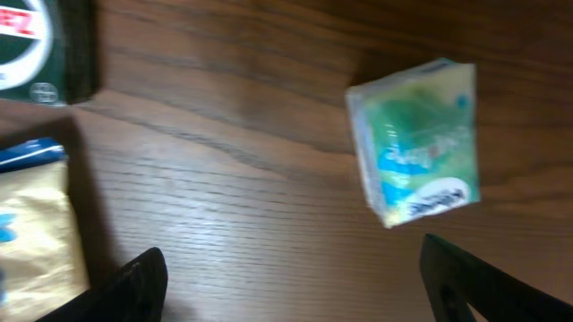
Work out which of point (526, 214) and point (347, 97) is closer to the camera. Point (347, 97)
Work out which of point (491, 160) and point (462, 161) is closer to the camera. Point (462, 161)
So how far away from us is point (524, 90) in this picture? Answer in centimeters. ~16.2 cm
Given 10 cm, is point (542, 72) nearer the camera than that? (yes/no) No
Point (557, 61) — depth? Answer in centimeters. ~15.8 cm
